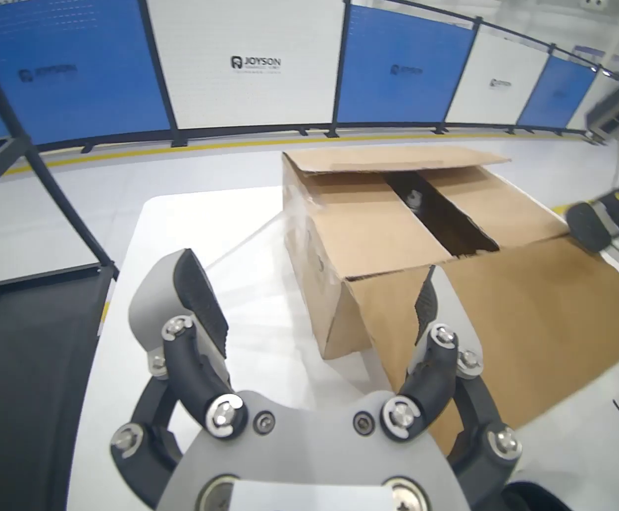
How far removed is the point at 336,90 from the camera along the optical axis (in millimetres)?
2303

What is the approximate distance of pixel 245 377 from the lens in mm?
279

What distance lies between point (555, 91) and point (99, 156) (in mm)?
5610

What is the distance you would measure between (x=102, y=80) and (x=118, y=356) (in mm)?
2395

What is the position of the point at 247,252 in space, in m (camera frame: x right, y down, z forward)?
(-0.109, -0.006, 0.419)

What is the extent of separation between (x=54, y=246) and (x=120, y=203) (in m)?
0.428

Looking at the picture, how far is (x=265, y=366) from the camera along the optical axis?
0.948 ft

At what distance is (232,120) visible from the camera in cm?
218.9

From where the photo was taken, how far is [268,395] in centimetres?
26.8

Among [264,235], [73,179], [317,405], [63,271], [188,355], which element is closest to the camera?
[188,355]

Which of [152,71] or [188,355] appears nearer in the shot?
[188,355]

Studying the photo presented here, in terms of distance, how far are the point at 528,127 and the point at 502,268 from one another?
190.75 inches

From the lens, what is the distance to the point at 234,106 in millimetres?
2119

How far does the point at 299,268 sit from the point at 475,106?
3843 millimetres

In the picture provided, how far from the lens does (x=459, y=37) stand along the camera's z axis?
2219mm

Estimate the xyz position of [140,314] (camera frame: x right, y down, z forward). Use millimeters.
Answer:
(-62, 22, 85)

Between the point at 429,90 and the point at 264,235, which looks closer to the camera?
the point at 264,235

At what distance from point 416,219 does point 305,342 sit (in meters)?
0.204

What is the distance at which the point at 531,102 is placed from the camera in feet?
9.829

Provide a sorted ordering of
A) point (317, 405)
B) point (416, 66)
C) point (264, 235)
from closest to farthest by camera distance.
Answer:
point (317, 405) → point (264, 235) → point (416, 66)

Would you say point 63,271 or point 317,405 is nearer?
point 317,405

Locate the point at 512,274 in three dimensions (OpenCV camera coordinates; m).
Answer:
(0.166, 0.016, 0.185)

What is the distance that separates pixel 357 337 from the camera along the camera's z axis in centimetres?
27.5
